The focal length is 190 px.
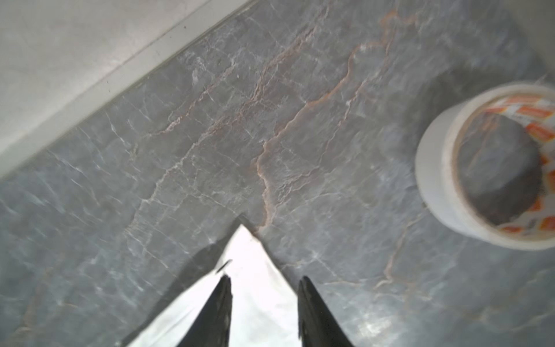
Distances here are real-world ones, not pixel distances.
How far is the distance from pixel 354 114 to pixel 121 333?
0.24 m

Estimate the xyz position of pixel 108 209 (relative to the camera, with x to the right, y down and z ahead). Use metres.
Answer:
(-0.128, 0.027, 0.158)

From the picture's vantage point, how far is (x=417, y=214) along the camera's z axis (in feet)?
0.46

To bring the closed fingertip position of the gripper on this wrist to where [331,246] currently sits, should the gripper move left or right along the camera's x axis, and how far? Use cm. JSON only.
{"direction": "right", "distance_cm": 4.9}

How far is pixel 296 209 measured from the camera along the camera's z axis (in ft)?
0.48

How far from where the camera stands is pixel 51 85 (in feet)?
0.52

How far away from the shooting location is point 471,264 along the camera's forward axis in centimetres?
13.6

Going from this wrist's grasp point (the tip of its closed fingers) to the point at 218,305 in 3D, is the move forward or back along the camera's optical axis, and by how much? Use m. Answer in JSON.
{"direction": "back", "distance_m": 0.022}

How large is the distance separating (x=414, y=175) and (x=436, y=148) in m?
0.02

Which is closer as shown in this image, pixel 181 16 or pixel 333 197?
pixel 333 197

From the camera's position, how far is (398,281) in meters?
0.14

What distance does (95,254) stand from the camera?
0.16 metres

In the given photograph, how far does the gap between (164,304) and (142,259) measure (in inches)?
1.45

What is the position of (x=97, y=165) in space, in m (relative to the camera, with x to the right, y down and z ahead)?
(-0.138, -0.006, 0.160)

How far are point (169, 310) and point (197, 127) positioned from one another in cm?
13.5

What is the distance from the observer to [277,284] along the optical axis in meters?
0.15

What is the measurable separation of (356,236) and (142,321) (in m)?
0.18

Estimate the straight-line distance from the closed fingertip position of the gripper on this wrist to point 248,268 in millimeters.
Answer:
57

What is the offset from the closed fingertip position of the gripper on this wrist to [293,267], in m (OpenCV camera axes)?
(0.022, 0.016, 0.051)

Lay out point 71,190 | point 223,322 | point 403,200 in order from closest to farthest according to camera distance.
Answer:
point 223,322, point 403,200, point 71,190

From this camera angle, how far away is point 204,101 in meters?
0.15

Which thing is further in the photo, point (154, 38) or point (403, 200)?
point (154, 38)

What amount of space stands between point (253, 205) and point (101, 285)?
138mm

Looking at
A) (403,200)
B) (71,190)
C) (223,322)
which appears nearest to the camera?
(223,322)

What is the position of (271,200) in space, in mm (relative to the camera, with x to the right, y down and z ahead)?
(4, 19, 148)

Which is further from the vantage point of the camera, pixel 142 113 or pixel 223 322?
pixel 142 113

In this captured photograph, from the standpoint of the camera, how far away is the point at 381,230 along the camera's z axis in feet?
0.46
